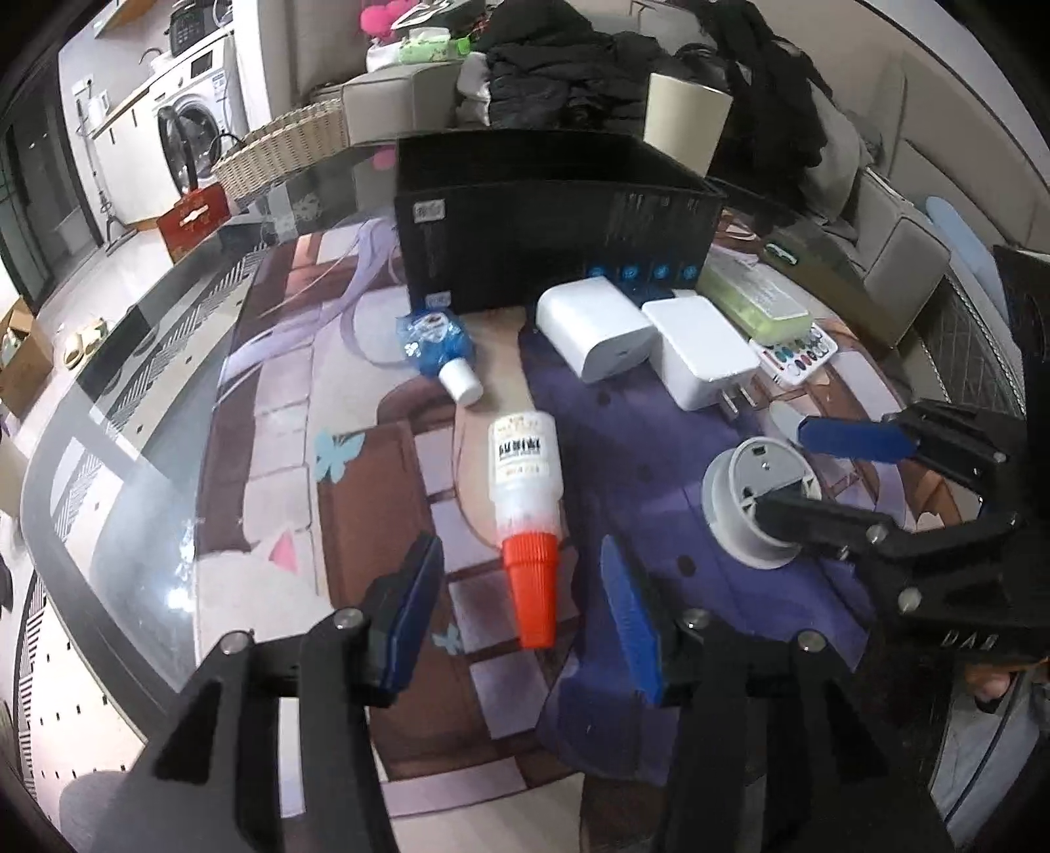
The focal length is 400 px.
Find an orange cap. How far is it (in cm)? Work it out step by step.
Pixel: (530, 555)
Edges: (511, 590), (556, 590)
Apparent span = 556 − 511 = 45 px
Actual span ≈ 1.4 cm
Distance from the camera = focal length × actual span ÷ apparent span = 400 × 1.4 ÷ 45 = 12.4 cm
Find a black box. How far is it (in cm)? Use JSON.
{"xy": [501, 214], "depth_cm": 16.1}
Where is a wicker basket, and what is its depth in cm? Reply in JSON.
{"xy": [308, 134], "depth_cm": 70.9}
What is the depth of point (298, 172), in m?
0.784
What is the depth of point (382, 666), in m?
0.065
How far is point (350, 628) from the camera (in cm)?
7.0
